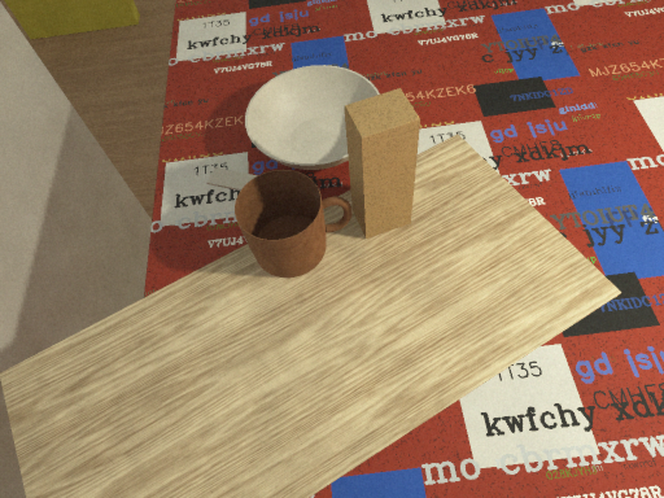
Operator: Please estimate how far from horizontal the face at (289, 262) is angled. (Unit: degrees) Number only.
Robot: 88
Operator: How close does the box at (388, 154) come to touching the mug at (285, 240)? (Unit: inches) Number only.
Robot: 0.4
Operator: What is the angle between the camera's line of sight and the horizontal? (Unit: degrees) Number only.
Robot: 59
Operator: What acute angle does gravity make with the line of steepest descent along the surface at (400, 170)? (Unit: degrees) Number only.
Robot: 0
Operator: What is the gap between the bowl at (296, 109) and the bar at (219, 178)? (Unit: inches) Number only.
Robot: 1.3
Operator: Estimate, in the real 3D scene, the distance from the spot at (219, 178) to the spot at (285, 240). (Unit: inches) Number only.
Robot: 8.3
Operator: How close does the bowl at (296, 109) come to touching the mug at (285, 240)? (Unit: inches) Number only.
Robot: 1.5
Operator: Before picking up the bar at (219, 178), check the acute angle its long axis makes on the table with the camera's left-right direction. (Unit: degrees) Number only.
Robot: 17
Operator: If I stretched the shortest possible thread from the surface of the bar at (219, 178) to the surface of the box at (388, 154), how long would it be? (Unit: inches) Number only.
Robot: 5.5
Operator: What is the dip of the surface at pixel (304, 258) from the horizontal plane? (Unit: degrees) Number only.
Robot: 88
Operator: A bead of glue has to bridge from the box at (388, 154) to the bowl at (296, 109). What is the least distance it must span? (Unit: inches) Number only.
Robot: 1.7
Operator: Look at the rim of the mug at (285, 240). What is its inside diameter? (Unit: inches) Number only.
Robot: 3.7
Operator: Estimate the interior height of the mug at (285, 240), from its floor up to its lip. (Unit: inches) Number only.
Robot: 3.3
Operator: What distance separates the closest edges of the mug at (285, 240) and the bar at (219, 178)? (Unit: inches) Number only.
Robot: 2.3
